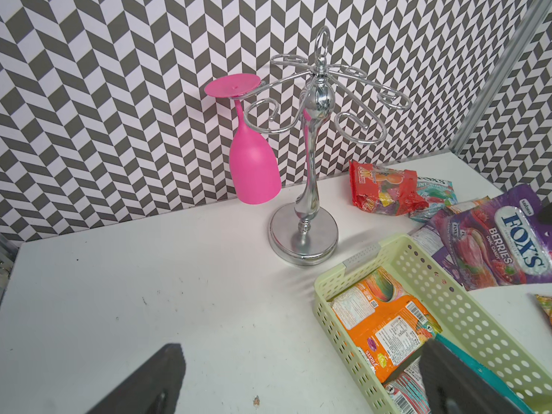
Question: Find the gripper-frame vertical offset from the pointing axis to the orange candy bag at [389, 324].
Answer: Move 266mm down.

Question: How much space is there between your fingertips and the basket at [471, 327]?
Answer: 417mm from the fingertips.

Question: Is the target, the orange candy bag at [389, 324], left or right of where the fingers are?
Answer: I'm going with right.

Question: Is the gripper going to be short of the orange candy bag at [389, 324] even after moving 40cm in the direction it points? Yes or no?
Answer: No.

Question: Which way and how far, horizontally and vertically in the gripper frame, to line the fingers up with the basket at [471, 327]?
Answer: Shift 276mm right and 239mm down.

